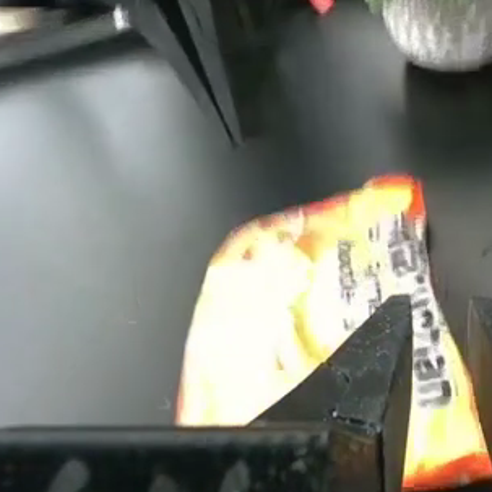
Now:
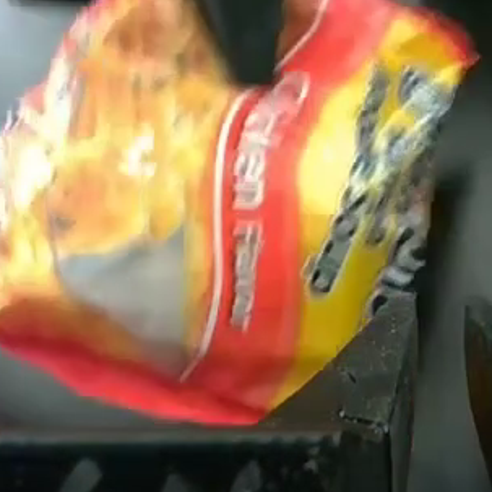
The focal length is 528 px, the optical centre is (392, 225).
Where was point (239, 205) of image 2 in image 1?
hidden
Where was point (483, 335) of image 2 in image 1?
on the gripper
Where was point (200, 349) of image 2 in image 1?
hidden
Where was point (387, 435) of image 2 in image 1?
on the gripper
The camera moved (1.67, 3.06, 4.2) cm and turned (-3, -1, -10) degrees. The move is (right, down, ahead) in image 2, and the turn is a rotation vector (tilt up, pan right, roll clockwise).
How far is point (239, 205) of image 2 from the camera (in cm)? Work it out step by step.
In image 1: hidden, so can't triangulate
Depth ≈ 11.6 cm
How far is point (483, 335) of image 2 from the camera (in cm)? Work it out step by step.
In image 1: it moves with the camera, so can't triangulate
Depth ≈ 8.8 cm
